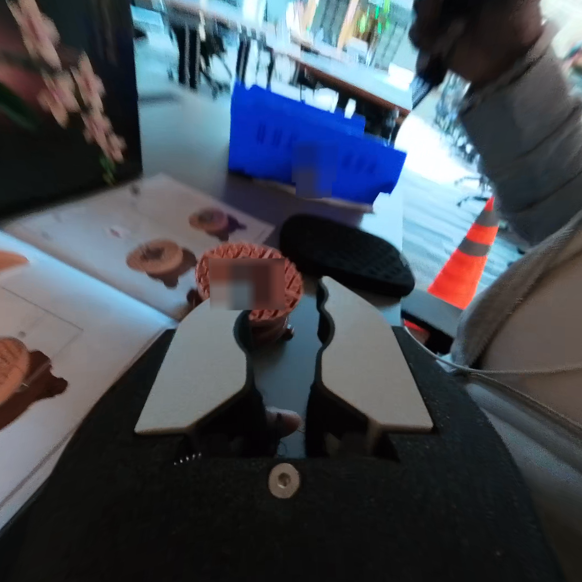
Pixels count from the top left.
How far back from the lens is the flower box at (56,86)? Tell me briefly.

216mm from the camera.

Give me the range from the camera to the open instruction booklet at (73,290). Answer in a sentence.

The camera is 193mm from the open instruction booklet at (73,290).

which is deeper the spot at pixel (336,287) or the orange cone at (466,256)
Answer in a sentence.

I think the orange cone at (466,256).

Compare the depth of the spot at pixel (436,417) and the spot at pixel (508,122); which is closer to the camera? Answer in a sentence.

The spot at pixel (436,417) is nearer the lens.

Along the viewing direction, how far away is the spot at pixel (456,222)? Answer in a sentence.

The depth is 2918mm.

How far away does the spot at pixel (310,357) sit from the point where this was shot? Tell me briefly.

Roughly 228mm.

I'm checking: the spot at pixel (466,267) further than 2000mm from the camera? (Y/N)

N

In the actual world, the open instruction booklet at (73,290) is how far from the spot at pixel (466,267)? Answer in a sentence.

I get 1353mm.

